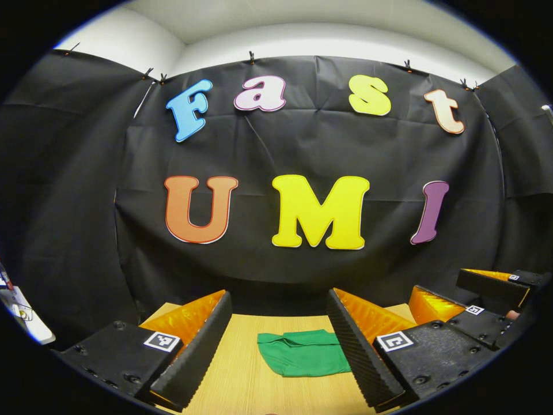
From this vantage point, how far off is point (327, 211) (inches)? Round it.

24 in or so.

Between point (260, 346) and point (221, 181), what's closest to the camera?

The closer one is point (260, 346).

What's the length of the vector from point (260, 346) to point (327, 211) (inches)? Round it.

Around 22 in, point to point.

Tell me the distance from the viewpoint to point (254, 177). Give it in inches. Round it.

Its depth is about 24 in.

How long would a straight line from point (400, 267) to point (221, 181) be (inches)? Round it.

Best guess: 32 in.

Range to point (298, 254) (inches)? Round it.

Roughly 24 in.

